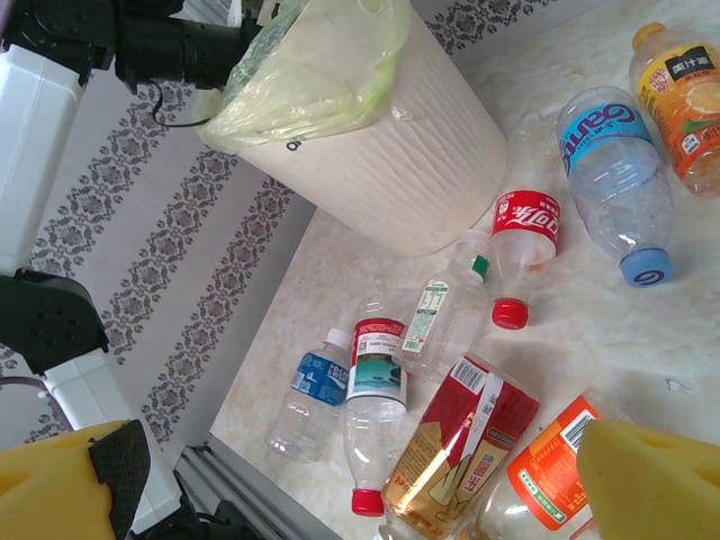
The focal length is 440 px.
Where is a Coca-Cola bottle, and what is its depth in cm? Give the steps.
Location: (525, 224)
Edges: (495, 215), (558, 226)
Span in the image = sqrt((558 - 495)**2 + (226 - 215)**2) = 64 px
Actual span ~ 5.8 cm
Depth = focal length * actual span / span in the image = 440 * 5.8 / 64 = 39.9 cm
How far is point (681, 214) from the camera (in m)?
0.360
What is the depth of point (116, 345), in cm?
73.9
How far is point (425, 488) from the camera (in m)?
0.337
